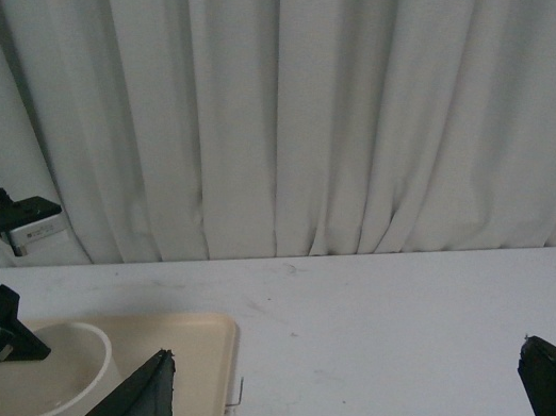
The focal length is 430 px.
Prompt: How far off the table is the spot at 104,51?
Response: about 11.7 inches

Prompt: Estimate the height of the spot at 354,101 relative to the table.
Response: about 9.1 inches

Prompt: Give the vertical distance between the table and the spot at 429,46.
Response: about 11.6 inches

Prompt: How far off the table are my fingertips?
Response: about 10.3 inches

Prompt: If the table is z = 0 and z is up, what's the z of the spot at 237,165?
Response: about 6.3 inches

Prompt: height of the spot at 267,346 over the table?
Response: about 0.0 inches

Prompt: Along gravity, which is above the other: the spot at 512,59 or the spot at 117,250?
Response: the spot at 512,59

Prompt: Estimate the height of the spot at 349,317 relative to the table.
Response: about 0.0 inches

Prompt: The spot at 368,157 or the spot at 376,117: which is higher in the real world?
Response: the spot at 376,117

